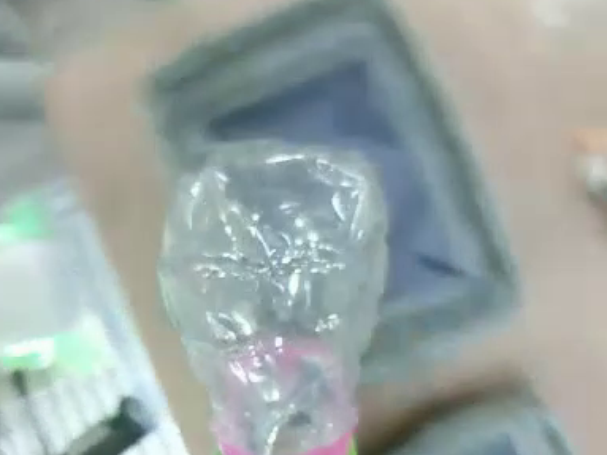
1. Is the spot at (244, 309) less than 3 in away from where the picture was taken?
No.
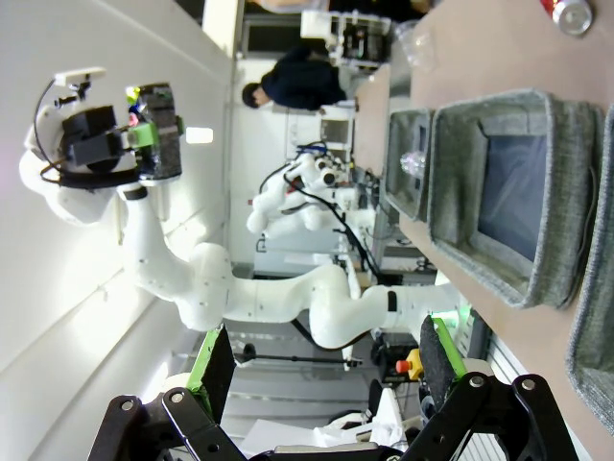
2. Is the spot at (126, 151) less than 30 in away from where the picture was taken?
Yes.
